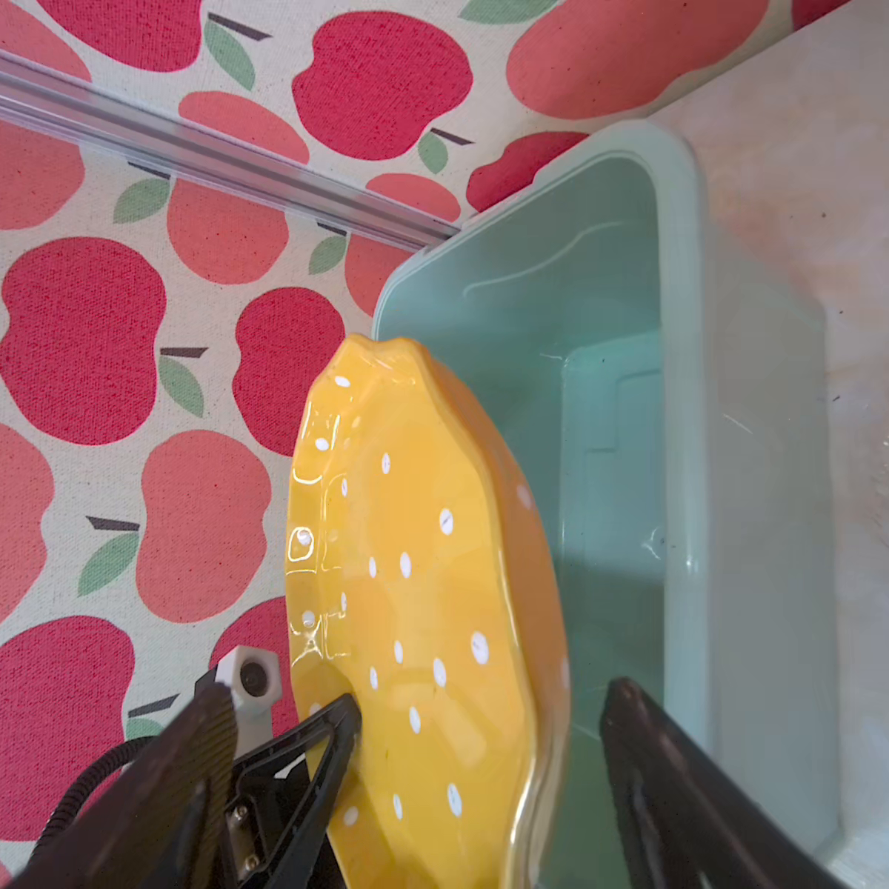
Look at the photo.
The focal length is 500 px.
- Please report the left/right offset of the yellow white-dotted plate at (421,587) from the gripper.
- Right 0.3 centimeters.
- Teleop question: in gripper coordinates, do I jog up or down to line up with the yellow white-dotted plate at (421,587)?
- Down.
